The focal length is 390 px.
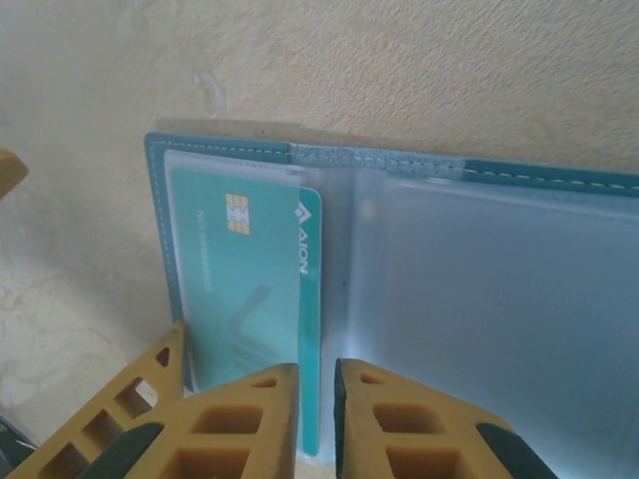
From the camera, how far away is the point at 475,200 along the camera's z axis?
0.08m

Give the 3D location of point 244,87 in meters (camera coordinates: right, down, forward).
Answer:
(-0.020, -0.042, 0.110)

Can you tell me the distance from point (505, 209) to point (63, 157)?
0.18 meters

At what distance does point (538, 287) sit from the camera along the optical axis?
79 millimetres

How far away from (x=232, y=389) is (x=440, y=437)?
39 mm

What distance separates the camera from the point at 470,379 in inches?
3.61

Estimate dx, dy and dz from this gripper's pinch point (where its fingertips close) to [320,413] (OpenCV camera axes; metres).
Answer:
(0.000, 0.020, 0.026)

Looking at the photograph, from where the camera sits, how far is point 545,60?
0.07 m

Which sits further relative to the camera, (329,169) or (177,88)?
(177,88)

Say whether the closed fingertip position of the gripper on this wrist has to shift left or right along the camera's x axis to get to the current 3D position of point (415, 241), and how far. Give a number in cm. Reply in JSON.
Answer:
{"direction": "right", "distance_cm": 2.2}

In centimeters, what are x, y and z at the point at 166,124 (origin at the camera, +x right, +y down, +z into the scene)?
(-5.0, -3.8, 13.1)

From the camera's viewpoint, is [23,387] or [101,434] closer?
[101,434]

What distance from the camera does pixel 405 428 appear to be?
0.242ft

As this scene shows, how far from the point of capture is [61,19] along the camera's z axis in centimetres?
14.5

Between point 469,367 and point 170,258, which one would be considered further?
point 170,258

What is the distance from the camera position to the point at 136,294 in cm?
17.0

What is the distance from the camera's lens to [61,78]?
0.16 metres

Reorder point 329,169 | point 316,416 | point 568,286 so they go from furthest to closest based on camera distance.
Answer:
1. point 316,416
2. point 329,169
3. point 568,286

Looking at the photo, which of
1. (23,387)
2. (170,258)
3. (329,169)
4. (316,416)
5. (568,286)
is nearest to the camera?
(568,286)

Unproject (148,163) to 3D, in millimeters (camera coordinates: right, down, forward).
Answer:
(-60, -26, 139)

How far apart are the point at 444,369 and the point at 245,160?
0.07 m

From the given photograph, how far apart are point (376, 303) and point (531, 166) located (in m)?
0.05

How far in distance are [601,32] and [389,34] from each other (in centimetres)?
3.9

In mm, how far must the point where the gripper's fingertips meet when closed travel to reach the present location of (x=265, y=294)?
32

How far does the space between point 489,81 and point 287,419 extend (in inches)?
2.92

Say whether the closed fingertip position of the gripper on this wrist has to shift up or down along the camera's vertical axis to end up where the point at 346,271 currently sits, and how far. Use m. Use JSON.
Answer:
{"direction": "up", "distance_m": 0.025}

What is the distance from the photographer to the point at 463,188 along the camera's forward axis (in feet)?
0.27
